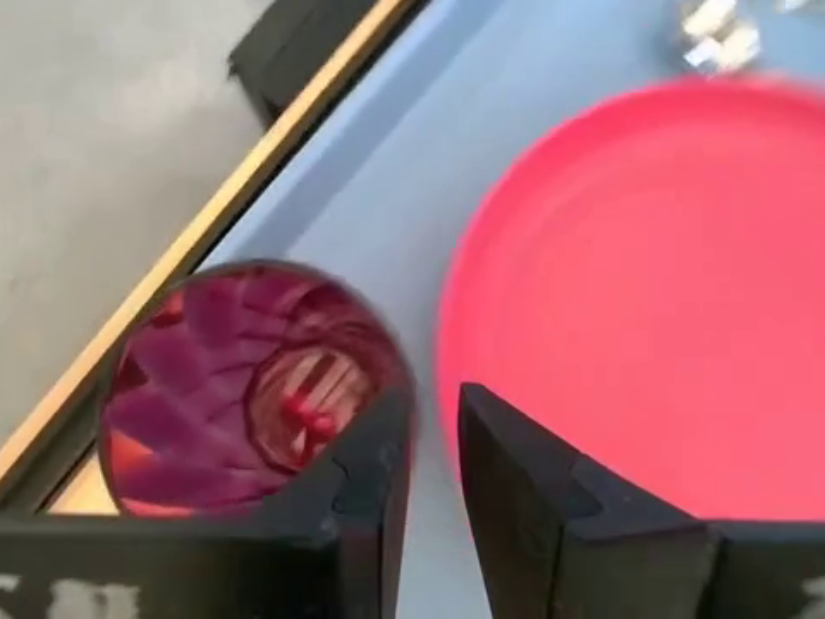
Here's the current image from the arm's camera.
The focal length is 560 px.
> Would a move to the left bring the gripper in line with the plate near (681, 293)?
no
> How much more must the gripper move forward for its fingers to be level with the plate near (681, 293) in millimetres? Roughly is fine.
The plate near (681, 293): 132 mm.
